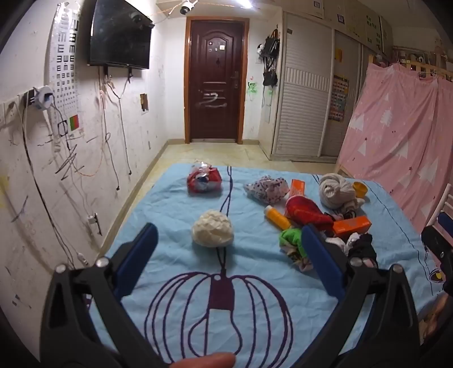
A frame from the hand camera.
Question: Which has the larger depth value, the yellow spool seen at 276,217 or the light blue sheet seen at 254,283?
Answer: yellow spool

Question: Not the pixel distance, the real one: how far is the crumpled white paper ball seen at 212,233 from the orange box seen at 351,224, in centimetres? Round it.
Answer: 21

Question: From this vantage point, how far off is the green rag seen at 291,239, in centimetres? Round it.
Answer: 19

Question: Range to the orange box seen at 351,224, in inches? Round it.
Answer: 8

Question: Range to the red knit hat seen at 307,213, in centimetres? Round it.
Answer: 20

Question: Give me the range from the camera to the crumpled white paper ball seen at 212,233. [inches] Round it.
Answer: 7

